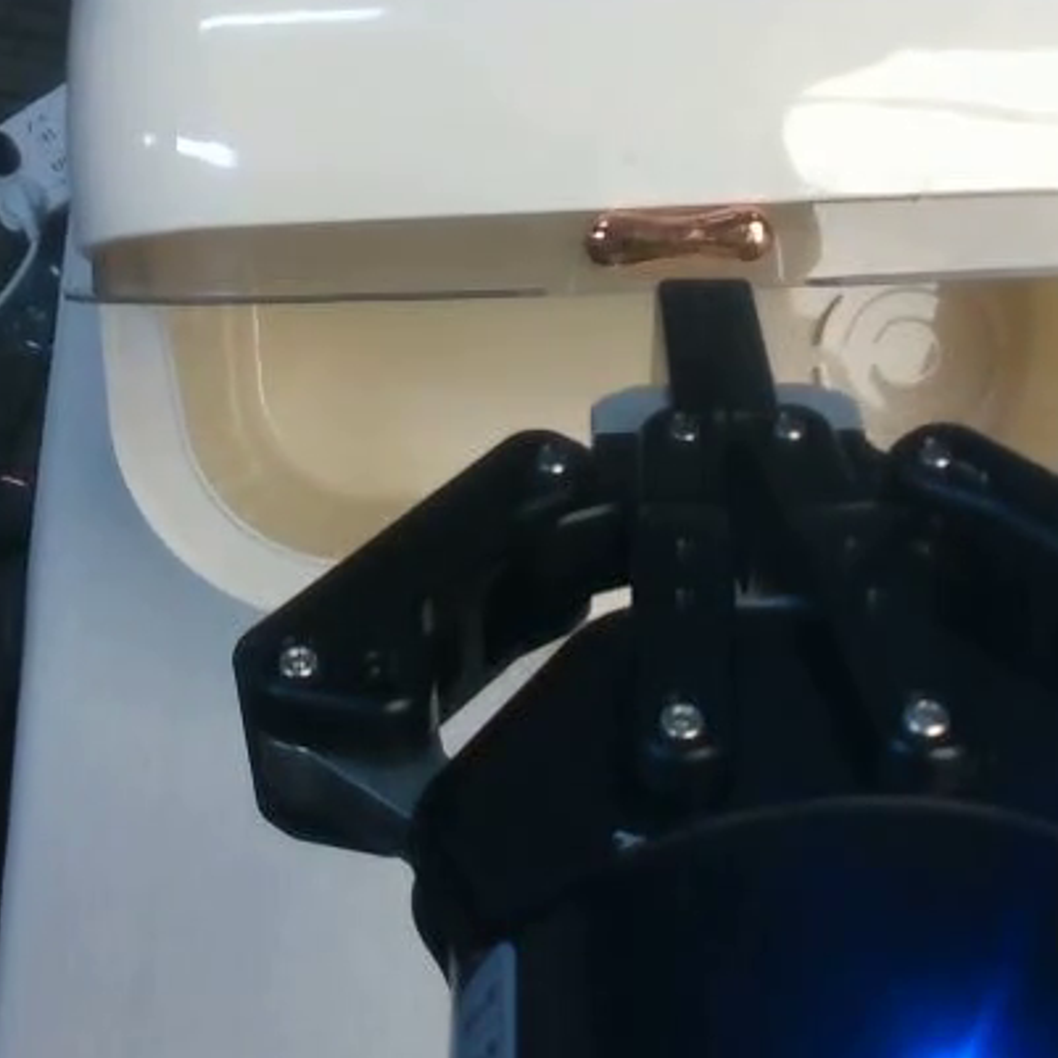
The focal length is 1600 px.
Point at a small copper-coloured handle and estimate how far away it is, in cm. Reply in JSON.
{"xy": [642, 236], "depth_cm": 37.2}
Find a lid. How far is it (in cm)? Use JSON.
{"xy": [315, 117], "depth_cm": 37.8}
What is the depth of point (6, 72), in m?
1.429
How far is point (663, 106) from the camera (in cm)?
36.8
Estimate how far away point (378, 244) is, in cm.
38.0
